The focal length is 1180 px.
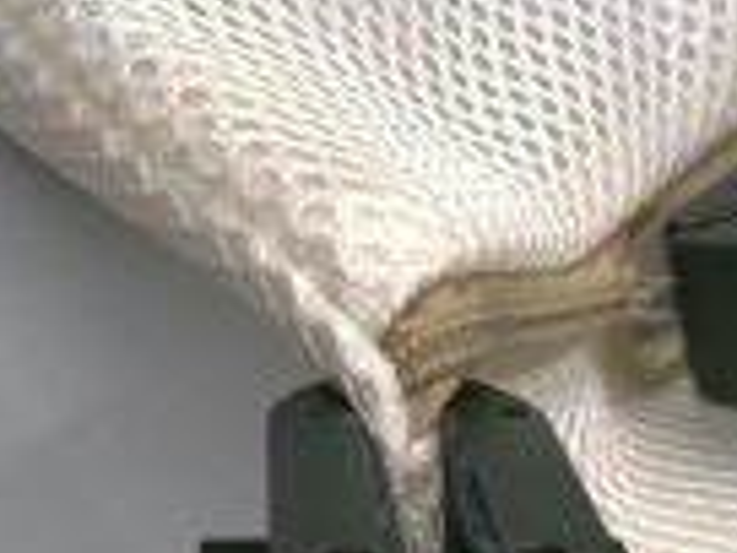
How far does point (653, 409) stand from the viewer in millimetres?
163

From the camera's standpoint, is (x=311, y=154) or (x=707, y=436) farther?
(x=707, y=436)

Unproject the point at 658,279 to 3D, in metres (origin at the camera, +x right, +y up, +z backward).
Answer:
(0.036, -0.001, -0.152)

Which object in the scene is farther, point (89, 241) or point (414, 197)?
point (89, 241)

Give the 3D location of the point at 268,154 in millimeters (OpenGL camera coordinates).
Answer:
(-9, 11, -106)

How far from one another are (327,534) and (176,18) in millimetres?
60

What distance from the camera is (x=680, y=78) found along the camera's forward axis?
163mm

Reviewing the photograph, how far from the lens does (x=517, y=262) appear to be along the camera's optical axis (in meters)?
0.12

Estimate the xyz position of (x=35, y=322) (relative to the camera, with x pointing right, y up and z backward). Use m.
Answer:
(-0.048, -0.007, -0.167)

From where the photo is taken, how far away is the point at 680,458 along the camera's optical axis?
0.16 meters

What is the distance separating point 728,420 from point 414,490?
0.09 m

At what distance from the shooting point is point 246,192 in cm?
10.4

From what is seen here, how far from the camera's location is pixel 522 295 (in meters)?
0.12

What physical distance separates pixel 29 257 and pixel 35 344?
16 millimetres

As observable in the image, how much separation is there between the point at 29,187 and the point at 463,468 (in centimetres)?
11.2

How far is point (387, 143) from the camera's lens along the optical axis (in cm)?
12.2

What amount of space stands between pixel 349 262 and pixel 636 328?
0.205 feet

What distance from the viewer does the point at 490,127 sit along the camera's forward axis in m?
0.14

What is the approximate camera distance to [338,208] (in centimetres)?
10.3

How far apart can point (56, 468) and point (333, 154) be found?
6.8 cm
